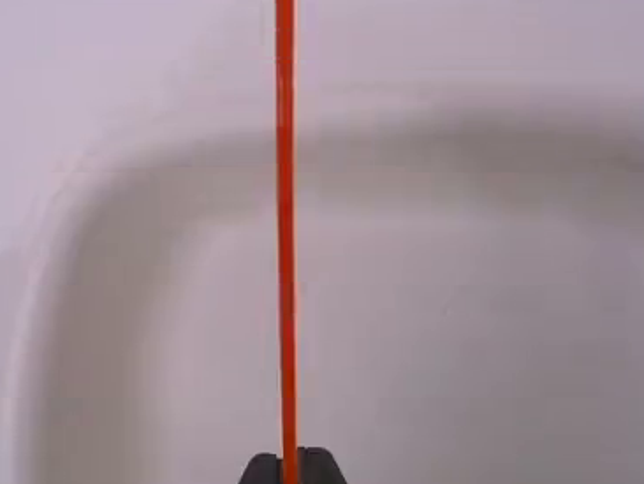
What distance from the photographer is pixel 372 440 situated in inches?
7.33

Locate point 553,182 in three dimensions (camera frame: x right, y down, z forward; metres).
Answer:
(0.059, -0.015, 0.178)

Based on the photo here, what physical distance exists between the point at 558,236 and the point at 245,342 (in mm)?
91

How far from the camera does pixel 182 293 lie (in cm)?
20.6

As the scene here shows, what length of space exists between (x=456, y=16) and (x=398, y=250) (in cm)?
7.2

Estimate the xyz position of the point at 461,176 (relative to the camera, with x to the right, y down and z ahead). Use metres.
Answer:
(0.037, -0.017, 0.183)

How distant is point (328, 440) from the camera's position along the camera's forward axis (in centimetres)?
18.9

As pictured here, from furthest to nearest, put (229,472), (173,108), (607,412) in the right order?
(173,108) → (229,472) → (607,412)

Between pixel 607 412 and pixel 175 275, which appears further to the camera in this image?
pixel 175 275

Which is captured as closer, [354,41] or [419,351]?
[419,351]

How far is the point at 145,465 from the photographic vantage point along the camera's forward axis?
0.200 m

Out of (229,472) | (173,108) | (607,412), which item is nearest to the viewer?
(607,412)

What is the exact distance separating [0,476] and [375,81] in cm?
17.0

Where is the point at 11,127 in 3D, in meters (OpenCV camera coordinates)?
(-0.109, -0.040, 0.236)

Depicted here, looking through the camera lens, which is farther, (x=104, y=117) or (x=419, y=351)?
(x=104, y=117)

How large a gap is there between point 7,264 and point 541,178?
0.170 m

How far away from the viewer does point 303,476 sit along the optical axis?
8.2 centimetres

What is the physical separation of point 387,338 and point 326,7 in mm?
103

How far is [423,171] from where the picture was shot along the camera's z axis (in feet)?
0.601

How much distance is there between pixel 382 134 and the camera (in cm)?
17.0

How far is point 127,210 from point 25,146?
7.1 cm

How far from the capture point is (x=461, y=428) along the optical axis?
0.594ft

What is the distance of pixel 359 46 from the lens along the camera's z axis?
8.24 inches
